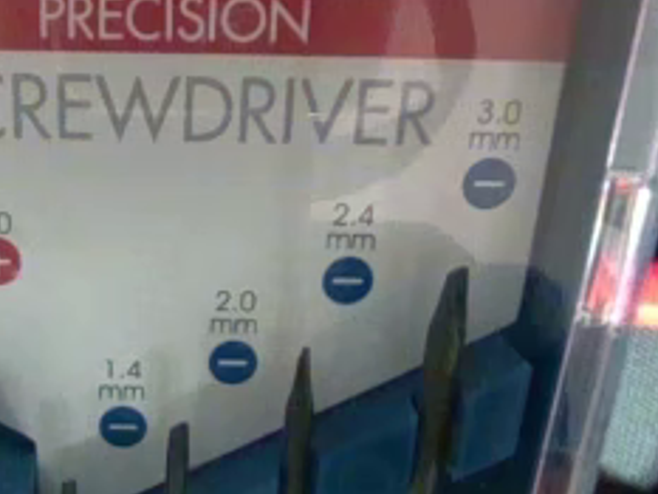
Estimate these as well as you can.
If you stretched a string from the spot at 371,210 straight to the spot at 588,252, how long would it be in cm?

1.7 centimetres

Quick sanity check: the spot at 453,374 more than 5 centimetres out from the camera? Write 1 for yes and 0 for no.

1

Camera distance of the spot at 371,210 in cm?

7.5 centimetres

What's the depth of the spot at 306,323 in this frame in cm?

7.6 centimetres

